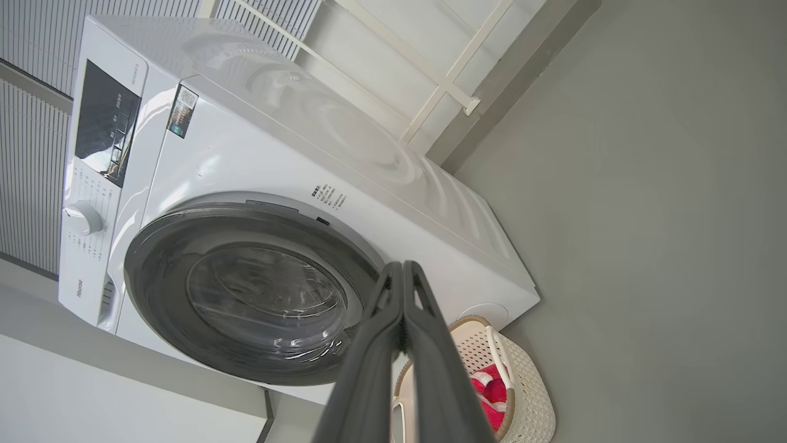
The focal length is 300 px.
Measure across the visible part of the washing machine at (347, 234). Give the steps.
Actual size ≈ 81.9 cm
Endpoints: (67, 146), (536, 294)
Size in pixels = √((536 − 67)² + (294 − 146)²) = 492 px
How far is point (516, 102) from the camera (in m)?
1.117
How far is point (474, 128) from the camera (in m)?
1.175
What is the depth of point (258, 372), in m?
0.678
